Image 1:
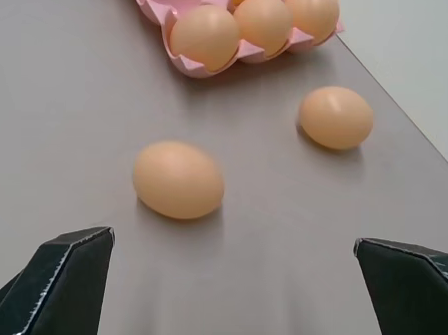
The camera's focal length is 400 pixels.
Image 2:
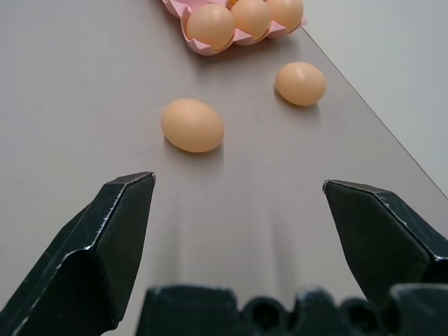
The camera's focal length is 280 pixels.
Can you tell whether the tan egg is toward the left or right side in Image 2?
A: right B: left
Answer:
A
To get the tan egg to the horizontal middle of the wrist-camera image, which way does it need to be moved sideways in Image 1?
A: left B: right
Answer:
A
